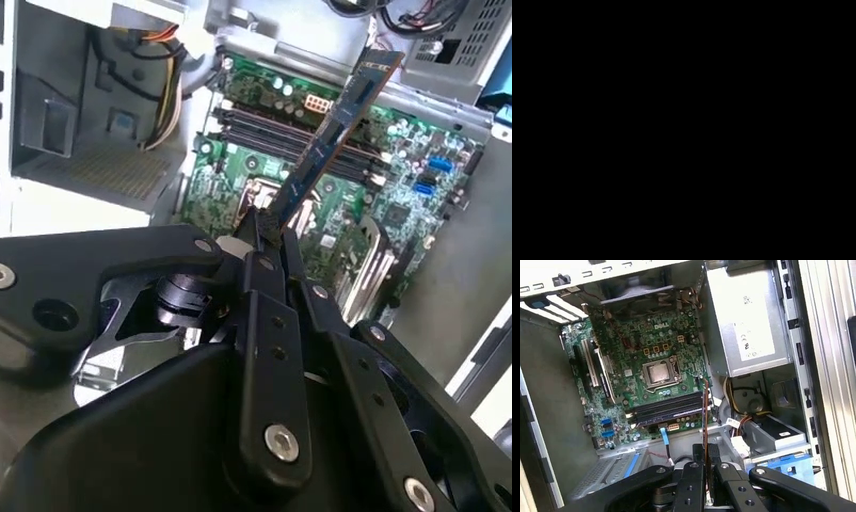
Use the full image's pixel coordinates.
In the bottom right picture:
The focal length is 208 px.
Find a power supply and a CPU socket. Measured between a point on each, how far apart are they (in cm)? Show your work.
Power supply: pixel (748, 329), depth ≈ 25.0 cm
CPU socket: pixel (659, 372), depth ≈ 38.8 cm
Offset in the image plane ≈ 13.4 cm
Depth offset = 38.8 - 25.0 = 13.8 cm
Total distance = √(offset in the image plane² + depth offset²) = √(13.4² + 13.8²) = 19.2 cm
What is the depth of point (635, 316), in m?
0.323
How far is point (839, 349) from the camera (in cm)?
41.4
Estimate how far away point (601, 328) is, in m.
0.347
